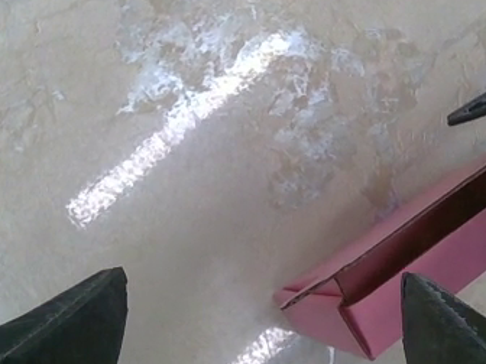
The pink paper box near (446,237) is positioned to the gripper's right.
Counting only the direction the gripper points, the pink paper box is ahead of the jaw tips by 0.051 meters.
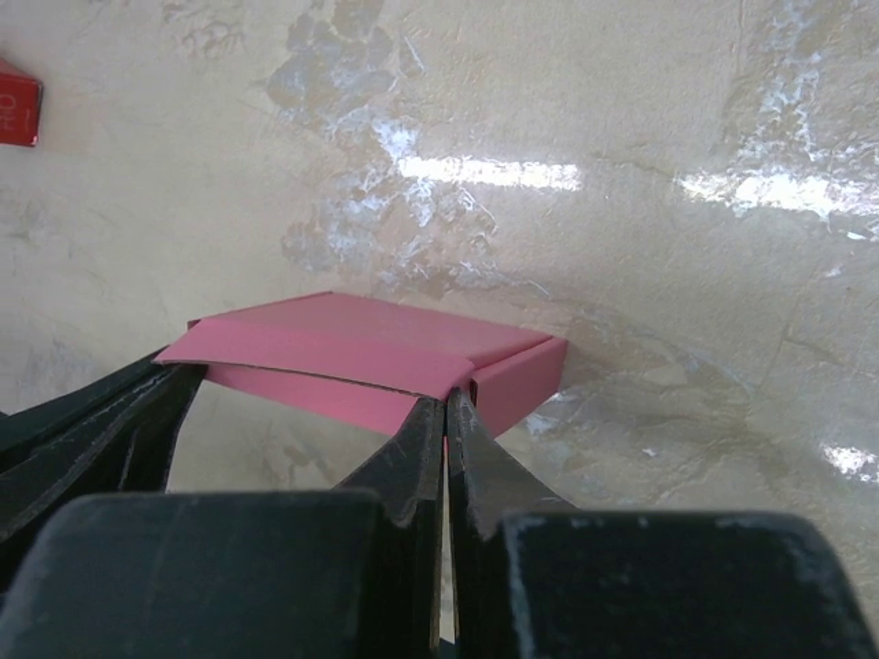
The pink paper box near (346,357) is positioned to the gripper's left.
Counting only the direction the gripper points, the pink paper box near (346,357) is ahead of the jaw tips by 0.026 meters.
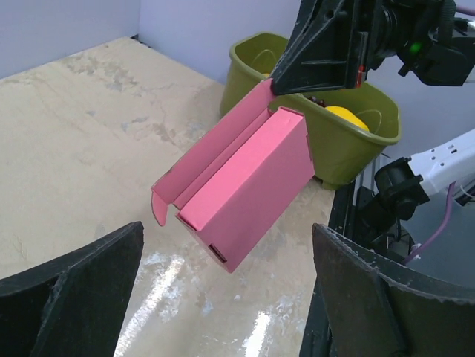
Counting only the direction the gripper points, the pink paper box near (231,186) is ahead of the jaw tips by 0.058 meters.
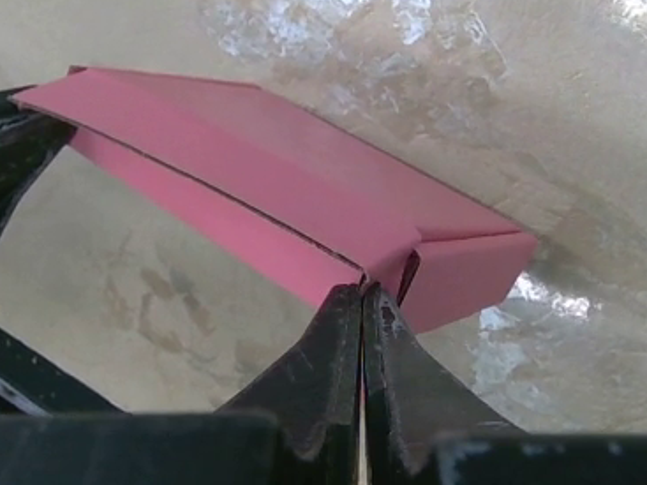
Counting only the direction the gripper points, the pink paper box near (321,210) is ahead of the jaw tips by 0.018 meters.
